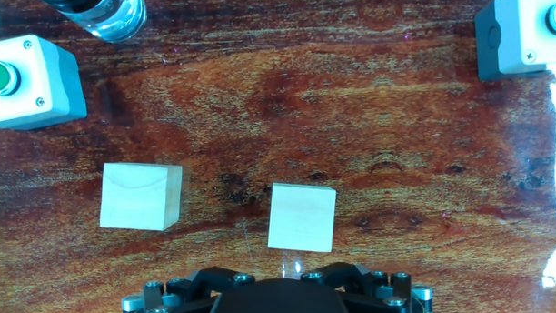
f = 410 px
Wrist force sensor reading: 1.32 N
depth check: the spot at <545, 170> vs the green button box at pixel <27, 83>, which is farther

the spot at <545, 170>

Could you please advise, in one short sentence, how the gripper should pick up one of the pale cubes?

Grip it gently by two opposite sides and lift it straight up.

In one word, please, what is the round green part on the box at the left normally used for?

Pressing

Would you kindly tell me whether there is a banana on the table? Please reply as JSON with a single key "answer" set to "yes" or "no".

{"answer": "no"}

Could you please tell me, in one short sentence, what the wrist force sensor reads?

The wrist force sensor reads 1.32 N.

